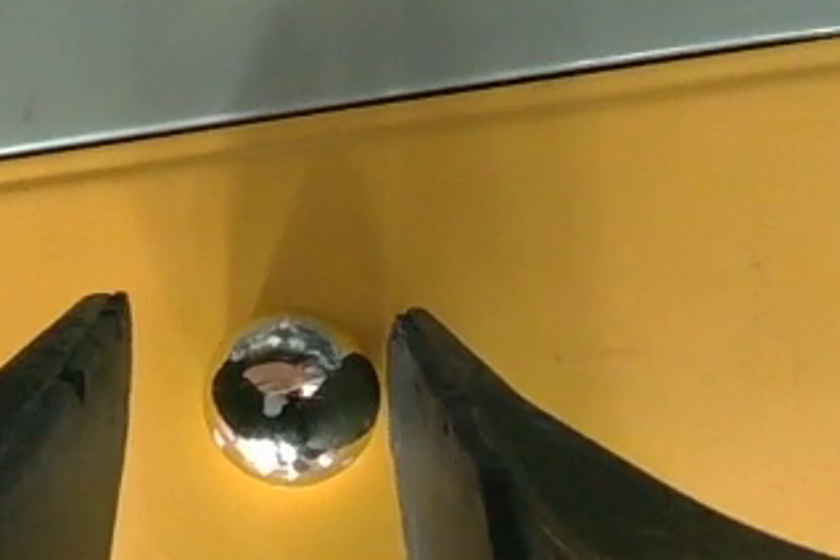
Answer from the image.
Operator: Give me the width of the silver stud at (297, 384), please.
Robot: 21 millimeters
